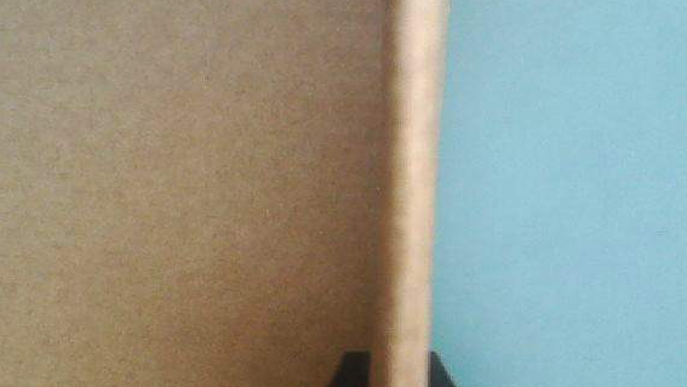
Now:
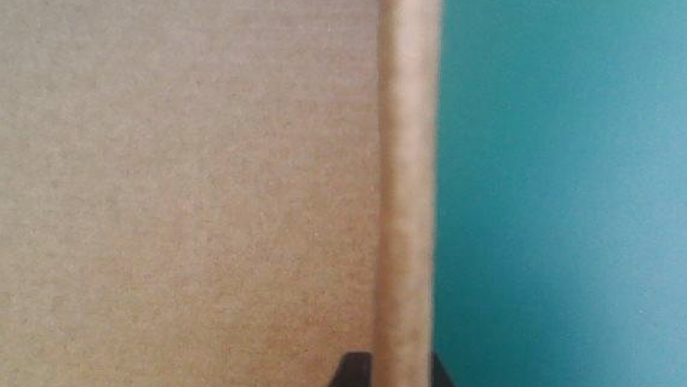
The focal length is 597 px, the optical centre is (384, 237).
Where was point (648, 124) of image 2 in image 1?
[464, 40]
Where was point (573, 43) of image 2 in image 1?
out of view
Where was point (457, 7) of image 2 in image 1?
out of view
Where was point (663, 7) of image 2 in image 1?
out of view
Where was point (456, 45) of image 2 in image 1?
out of view
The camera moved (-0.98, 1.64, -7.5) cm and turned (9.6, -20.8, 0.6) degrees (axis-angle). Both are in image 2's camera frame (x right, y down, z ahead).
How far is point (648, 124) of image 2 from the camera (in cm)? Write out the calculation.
Same point in image 1: (464, 40)
Lens distortion: small
Without the rotation = (464, 40) rotated by (-9.6, 20.8, -0.6) degrees = (697, 128)
Disparity in x = 697 - 648 = 49 px
Pixels from centre = 697 - 384 = 313 px
Depth = (focal length * move right - pixels from centre * move ahead) / disparity = (597 * (-0.98) - 313 * (-7.5)) / 49 = (-585.06 - (-2347.5)) / 49 = 1762.44 / 49 = 36.0 cm
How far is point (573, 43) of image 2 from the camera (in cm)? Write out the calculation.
Same point in image 1: out of view, so can't triangulate
Depth: about 38.2 cm
